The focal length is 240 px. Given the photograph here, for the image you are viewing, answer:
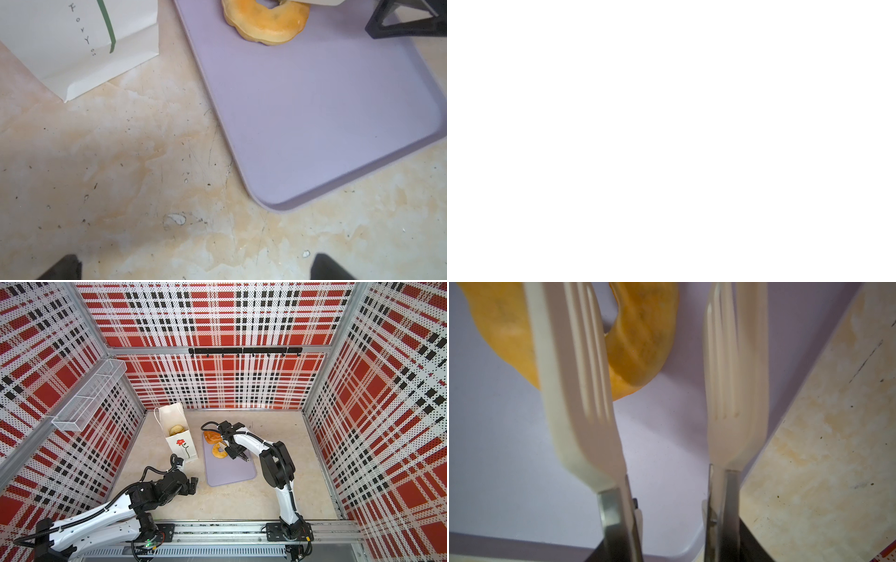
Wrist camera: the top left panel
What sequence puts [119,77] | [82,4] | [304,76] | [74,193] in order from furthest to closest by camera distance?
1. [304,76]
2. [119,77]
3. [74,193]
4. [82,4]

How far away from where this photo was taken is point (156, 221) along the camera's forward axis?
21.1 cm

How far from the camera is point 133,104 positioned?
0.23 meters

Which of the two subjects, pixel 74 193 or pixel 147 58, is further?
pixel 147 58

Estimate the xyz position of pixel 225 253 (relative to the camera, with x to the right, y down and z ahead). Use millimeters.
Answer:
(0, 96, 220)

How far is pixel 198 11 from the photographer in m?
0.27

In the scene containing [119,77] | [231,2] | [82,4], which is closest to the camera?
[82,4]

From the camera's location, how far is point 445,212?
0.944ft

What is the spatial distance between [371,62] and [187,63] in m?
0.23

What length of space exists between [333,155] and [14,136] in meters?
0.31

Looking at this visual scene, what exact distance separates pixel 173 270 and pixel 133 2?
0.675 ft

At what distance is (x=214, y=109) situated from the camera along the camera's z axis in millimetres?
249

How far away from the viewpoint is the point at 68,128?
0.21 m

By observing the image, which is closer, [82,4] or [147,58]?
[82,4]

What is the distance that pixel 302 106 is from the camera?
274 mm

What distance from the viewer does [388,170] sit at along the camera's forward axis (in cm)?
28.4

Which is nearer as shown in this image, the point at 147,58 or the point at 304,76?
the point at 147,58

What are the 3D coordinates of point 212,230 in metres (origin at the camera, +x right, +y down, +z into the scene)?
(-0.012, 0.077, 0.222)

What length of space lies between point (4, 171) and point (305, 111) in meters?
0.30

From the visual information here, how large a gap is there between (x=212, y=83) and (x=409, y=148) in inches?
8.98

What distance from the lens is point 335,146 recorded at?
27.2cm

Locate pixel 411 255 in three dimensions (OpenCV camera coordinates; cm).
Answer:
(18.5, 10.7, 26.6)

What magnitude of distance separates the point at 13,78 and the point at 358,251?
1.218 ft
